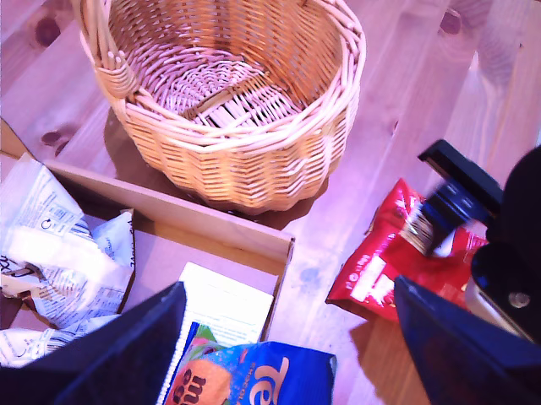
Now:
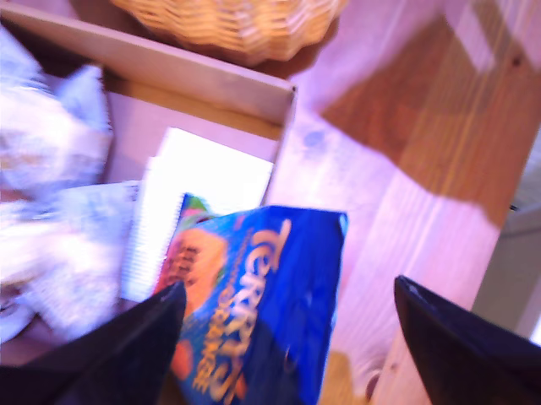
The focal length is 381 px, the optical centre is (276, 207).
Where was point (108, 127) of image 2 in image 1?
[131, 262]
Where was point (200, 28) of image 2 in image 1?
[219, 190]
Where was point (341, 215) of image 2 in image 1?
[331, 357]
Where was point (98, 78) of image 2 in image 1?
[128, 221]
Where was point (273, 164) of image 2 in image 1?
[274, 298]
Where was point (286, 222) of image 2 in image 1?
[285, 359]
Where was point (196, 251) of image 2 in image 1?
[200, 382]
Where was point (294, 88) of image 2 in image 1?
[292, 238]
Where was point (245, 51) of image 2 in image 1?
[253, 206]
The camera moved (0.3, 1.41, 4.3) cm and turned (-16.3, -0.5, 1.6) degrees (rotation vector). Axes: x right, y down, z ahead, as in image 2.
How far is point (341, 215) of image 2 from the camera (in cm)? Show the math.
Same point in image 1: (331, 357)
Lens distortion: small
Corrected for the turn = (331, 357) rotated by (16.3, 0.5, -1.6) degrees = (333, 240)
Shift in y = 240 - 215 = 25 px
Pixels from centre = 240 - 207 = 33 px
Depth = (focal length · move down - pixels from centre · move ahead) / shift = (381 · 1.41 - 33 · 4.3) / 25 = (537.21 - 141.9) / 25 = 395.31 / 25 = 15.8 cm
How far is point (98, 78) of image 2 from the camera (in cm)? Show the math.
Same point in image 1: (128, 221)
Lens distortion: small
Corrected for the turn = (128, 221) rotated by (16.3, 0.5, -1.6) degrees = (126, 115)
Shift in y = 115 - 78 = 37 px
Pixels from centre = 115 - 207 = -92 px
Depth = (focal length · move down - pixels from centre · move ahead) / shift = (381 · 1.41 - (-92) · 4.3) / 37 = (537.21 - (-395.6)) / 37 = 932.81 / 37 = 25.2 cm
